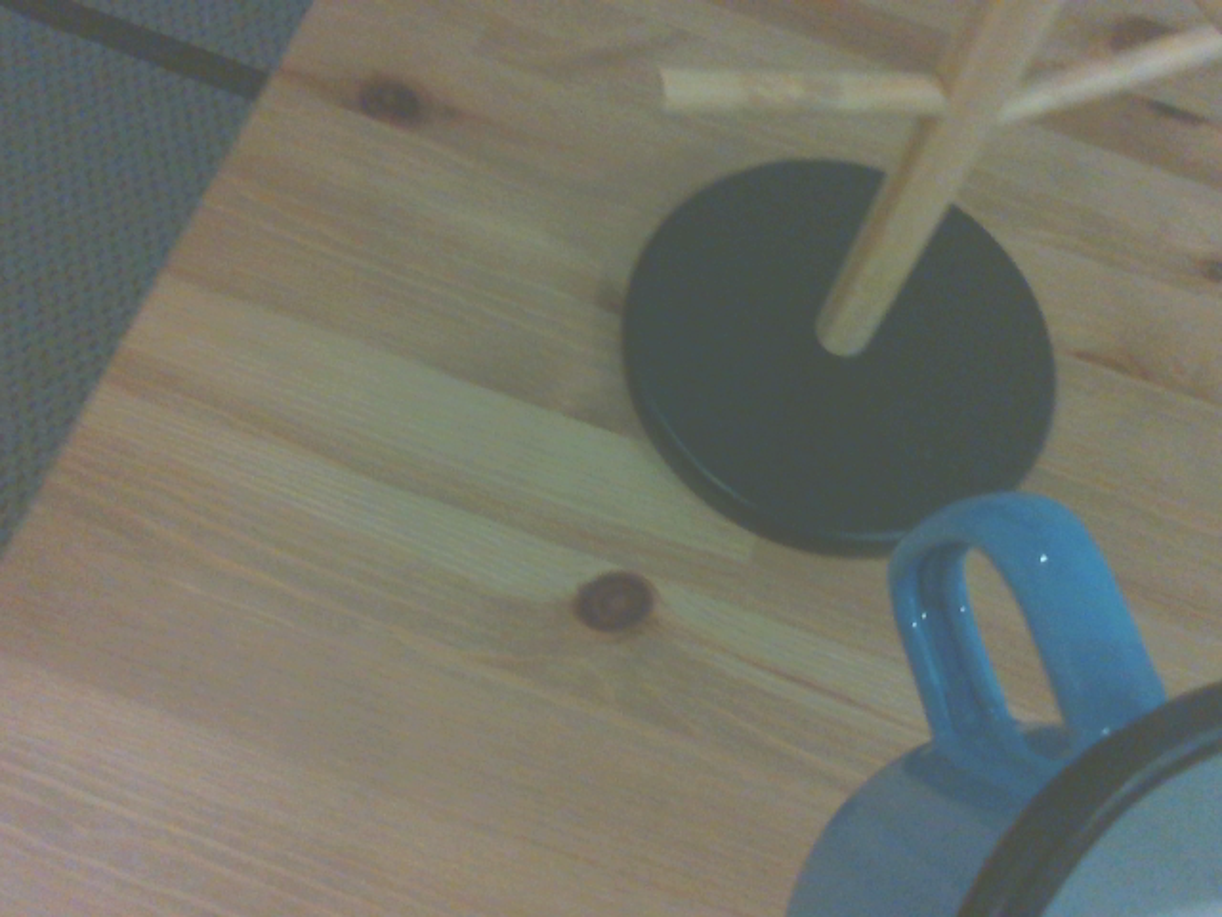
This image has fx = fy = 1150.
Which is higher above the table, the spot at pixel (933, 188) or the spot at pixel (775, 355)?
The spot at pixel (933, 188) is higher.
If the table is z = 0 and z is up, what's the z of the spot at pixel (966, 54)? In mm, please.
Its height is 157 millimetres.
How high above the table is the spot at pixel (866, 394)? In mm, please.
Its height is 16 millimetres.
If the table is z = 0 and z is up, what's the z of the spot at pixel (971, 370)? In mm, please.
It's 15 millimetres up.
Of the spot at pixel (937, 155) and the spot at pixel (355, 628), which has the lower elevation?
The spot at pixel (355, 628) is lower.
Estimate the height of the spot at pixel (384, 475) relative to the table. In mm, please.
Its height is 0 millimetres.
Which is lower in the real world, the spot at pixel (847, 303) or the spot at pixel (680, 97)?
It's the spot at pixel (847, 303).
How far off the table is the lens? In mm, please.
The camera is at 367 millimetres.
